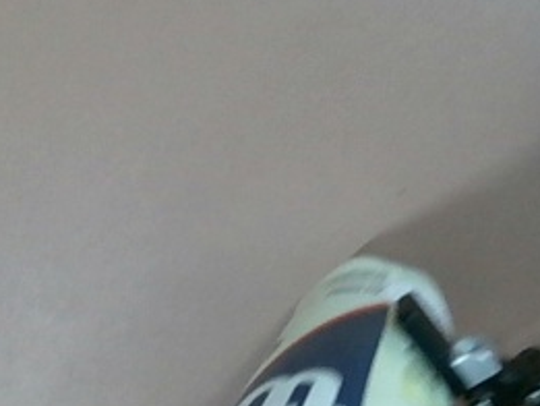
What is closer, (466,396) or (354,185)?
(466,396)

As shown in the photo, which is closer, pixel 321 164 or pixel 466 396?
pixel 466 396

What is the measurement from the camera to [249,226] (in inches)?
15.74

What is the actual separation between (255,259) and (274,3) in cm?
12.2

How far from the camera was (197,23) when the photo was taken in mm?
391

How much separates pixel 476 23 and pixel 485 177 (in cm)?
6.9

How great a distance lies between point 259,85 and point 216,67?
0.02 m

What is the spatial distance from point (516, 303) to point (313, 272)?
10.0 cm

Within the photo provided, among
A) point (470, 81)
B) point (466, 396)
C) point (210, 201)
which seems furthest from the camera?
point (210, 201)

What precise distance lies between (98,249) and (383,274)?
0.15m

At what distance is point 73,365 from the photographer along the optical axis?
0.43m

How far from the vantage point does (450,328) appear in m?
0.39

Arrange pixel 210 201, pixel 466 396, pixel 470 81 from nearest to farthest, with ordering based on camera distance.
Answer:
pixel 466 396
pixel 470 81
pixel 210 201

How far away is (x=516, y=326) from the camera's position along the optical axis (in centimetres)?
38.3

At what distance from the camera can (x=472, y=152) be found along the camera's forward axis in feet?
1.23

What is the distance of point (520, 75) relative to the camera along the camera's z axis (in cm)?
36.7

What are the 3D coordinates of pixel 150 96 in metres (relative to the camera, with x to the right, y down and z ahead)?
(-0.058, -0.051, 0.400)

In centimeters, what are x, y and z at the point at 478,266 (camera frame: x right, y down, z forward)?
(10.1, 3.1, 38.2)

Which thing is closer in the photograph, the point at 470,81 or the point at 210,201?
the point at 470,81

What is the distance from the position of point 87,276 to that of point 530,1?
0.25 meters

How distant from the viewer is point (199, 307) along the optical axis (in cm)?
41.0

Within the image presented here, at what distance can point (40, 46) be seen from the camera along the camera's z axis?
406 mm

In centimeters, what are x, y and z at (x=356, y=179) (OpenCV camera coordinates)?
(4.2, -1.1, 38.7)
